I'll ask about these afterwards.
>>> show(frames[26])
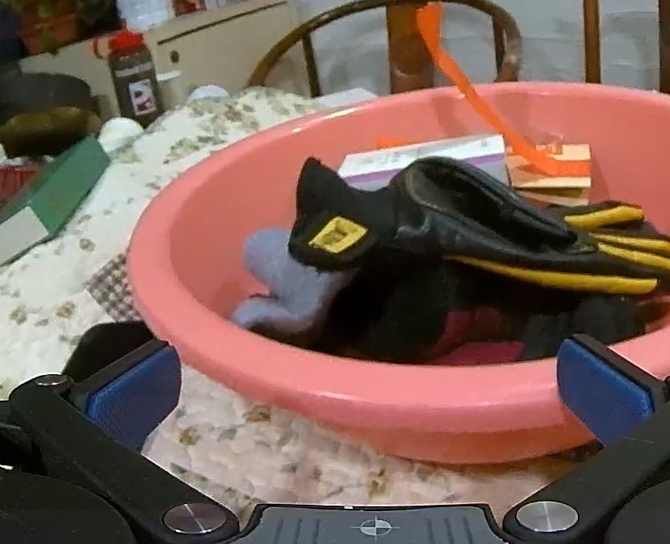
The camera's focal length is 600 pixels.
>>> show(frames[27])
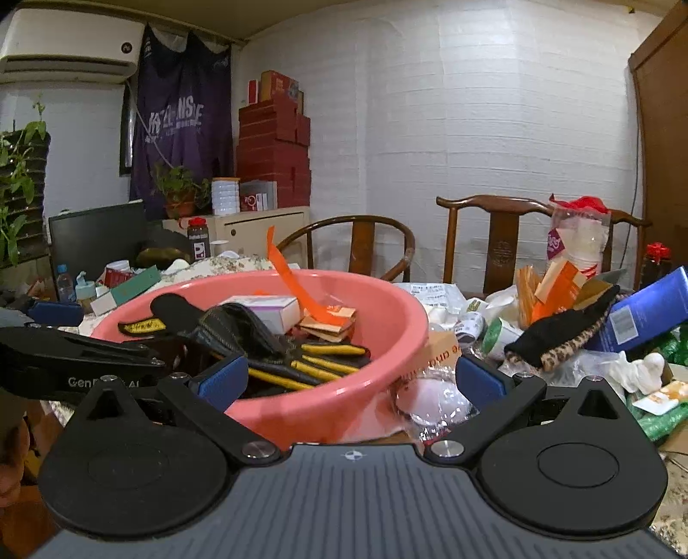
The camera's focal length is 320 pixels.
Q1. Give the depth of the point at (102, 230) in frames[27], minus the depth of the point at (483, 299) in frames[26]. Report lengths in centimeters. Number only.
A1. 73.2

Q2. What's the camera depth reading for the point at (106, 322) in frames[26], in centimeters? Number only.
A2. 41.9

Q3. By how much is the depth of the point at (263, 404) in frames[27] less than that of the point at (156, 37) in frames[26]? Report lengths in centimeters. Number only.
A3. 95.6

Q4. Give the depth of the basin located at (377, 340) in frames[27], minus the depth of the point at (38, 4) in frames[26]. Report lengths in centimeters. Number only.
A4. -75.9

